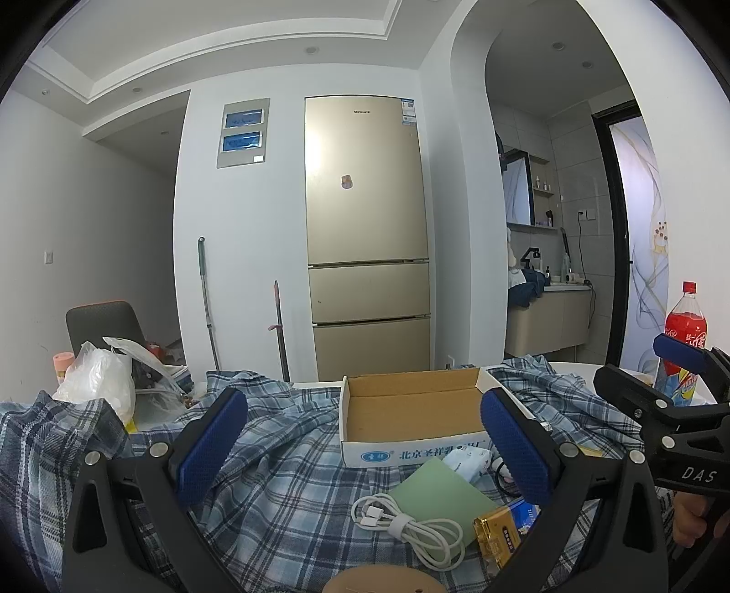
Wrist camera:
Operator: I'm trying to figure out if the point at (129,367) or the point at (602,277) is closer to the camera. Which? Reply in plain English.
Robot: Going with the point at (129,367).
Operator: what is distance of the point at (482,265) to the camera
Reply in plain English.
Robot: 4.4 ft, roughly.
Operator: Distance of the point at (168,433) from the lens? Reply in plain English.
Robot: Estimated at 0.8 ft.
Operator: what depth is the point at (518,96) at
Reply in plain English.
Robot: 4.9 ft, roughly.
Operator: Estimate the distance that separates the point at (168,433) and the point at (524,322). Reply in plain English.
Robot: Around 5.3 ft, point to point.
